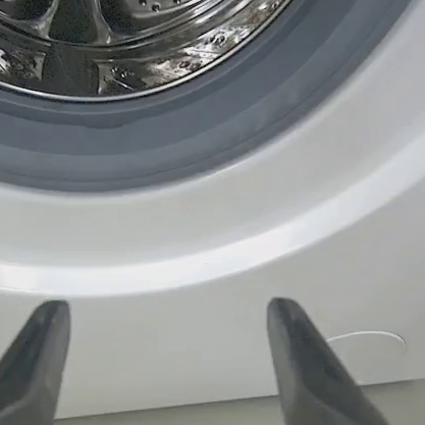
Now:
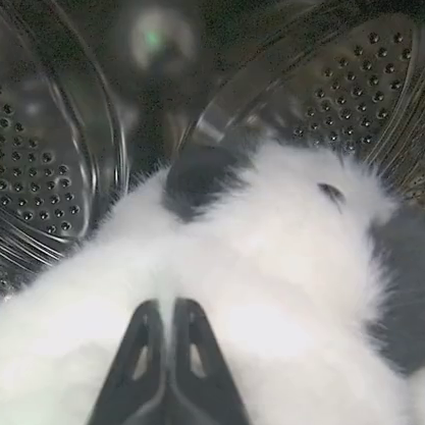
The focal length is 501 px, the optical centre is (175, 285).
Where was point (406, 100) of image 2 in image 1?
out of view
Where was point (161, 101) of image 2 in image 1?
out of view
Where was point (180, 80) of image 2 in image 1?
out of view
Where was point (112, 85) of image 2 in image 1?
out of view
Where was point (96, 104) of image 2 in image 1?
out of view
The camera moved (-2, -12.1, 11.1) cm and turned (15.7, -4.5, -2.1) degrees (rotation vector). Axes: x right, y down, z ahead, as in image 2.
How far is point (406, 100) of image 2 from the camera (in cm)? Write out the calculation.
Same point in image 1: out of view, so can't triangulate
Depth by eye ≈ 46.0 cm
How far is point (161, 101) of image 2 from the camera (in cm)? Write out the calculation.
Same point in image 1: out of view, so can't triangulate
Depth by eye ≈ 45.6 cm
